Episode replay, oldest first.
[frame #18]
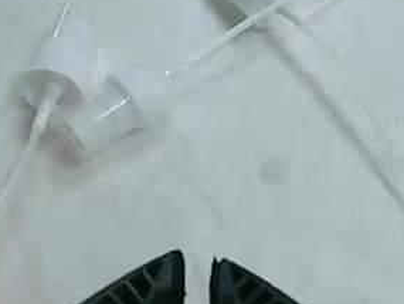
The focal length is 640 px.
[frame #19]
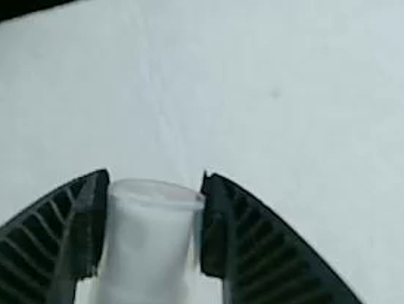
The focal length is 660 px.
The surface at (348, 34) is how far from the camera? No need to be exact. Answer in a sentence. The range from the camera to the surface at (348, 34) is 15 inches.
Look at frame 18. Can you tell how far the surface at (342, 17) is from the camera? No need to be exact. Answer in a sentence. From the lens, the surface at (342, 17) is about 12 inches away.
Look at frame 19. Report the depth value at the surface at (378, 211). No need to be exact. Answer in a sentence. The range from the camera to the surface at (378, 211) is 14 inches.
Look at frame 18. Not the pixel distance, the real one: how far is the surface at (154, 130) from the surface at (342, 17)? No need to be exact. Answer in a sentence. The actual distance between the surface at (154, 130) and the surface at (342, 17) is close to 4 inches.
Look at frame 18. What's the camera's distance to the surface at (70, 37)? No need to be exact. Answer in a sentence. The surface at (70, 37) has a depth from the camera of 11 inches.
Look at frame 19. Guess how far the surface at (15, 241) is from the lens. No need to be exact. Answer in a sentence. The surface at (15, 241) lies at roughly 5 inches from the camera.
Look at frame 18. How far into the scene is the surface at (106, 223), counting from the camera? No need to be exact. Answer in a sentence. The range from the camera to the surface at (106, 223) is 9 inches.
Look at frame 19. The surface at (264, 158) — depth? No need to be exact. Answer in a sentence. The range from the camera to the surface at (264, 158) is 14 inches.
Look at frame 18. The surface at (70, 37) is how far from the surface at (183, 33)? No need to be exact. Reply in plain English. Straight-line distance, the surface at (183, 33) to the surface at (70, 37): 2 inches.
